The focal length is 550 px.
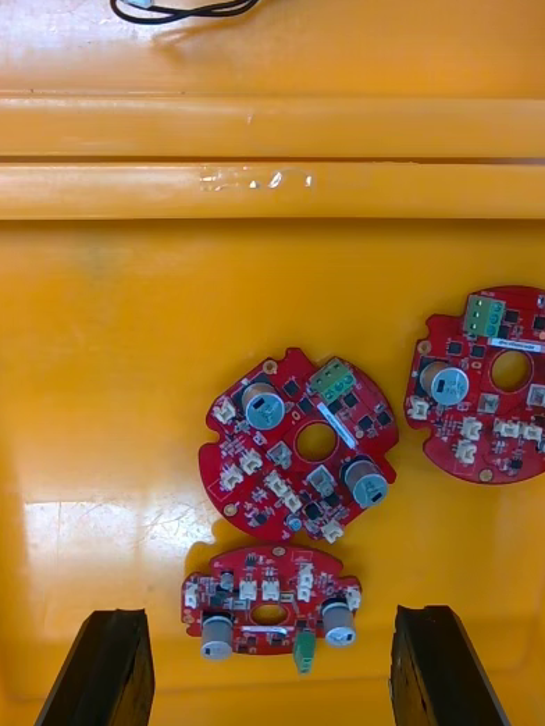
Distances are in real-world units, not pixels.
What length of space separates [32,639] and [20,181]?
250 millimetres

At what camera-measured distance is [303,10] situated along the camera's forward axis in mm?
193

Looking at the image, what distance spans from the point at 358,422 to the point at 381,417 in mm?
11

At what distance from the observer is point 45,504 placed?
260mm

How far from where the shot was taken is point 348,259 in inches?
8.88

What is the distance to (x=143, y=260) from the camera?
8.68 inches

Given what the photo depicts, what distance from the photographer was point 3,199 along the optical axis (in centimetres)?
15.1

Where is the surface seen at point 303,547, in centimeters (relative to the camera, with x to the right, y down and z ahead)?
(1.5, 9.0, 26.6)

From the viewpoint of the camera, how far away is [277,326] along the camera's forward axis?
23.4cm

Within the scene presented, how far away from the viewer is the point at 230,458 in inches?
9.46

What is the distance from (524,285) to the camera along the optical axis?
0.772 ft

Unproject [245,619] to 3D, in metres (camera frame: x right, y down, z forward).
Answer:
(-0.014, 0.132, 0.279)

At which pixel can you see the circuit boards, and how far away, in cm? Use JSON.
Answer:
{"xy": [301, 445], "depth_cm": 25.2}

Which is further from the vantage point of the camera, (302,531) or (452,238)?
(302,531)

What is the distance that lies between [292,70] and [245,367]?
11.8 cm

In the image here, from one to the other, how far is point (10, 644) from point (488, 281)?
0.305 metres

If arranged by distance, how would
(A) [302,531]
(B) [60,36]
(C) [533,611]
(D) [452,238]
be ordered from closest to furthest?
(B) [60,36] → (D) [452,238] → (A) [302,531] → (C) [533,611]

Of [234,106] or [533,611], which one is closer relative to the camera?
[234,106]
